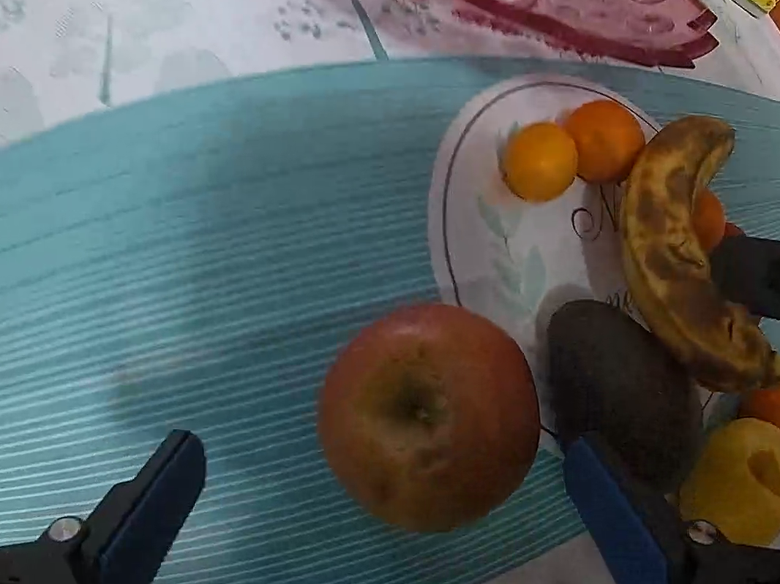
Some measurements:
### distance from camera to the red apple at column 429, row 400 (cm)?
~10.8 centimeters.

### More than 10 centimeters wide: is that true of the red apple at column 429, row 400? True or false?
False.

### Depth to the avocado at column 617, row 384, please. Give it in cm.
~13.1 centimeters.

